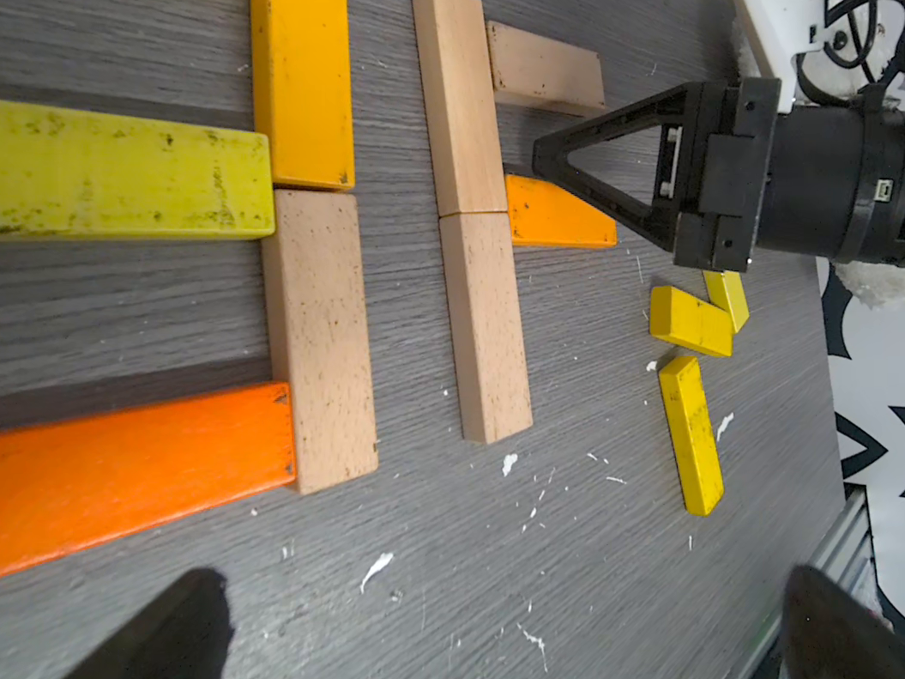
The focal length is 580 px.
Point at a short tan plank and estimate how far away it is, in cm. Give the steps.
Position in the image: (311, 252)
Opposite edges: (269, 343), (368, 334)
Apparent span = √((368 − 269)² + (343 − 334)²) = 99 px
True span ≈ 3.2 cm
Distance = focal length × true span / apparent span = 580 × 3.2 / 99 = 18.7 cm
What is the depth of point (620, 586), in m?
0.32
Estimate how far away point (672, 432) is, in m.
0.37
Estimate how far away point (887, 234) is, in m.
0.21
